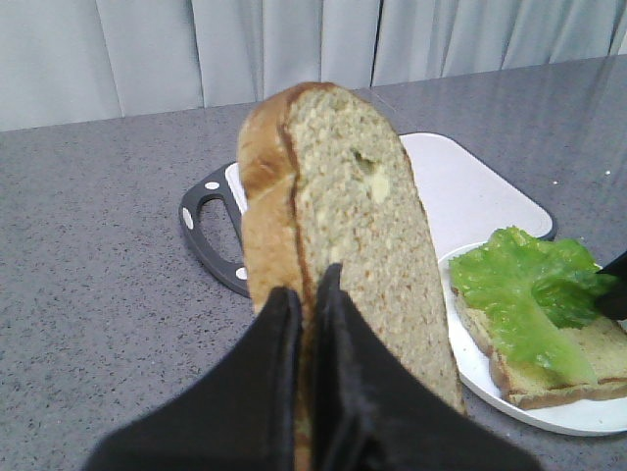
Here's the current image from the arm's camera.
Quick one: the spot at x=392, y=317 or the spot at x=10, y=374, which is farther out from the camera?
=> The spot at x=10, y=374
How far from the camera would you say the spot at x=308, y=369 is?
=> Roughly 4.4 inches
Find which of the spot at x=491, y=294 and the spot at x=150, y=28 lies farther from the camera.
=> The spot at x=150, y=28
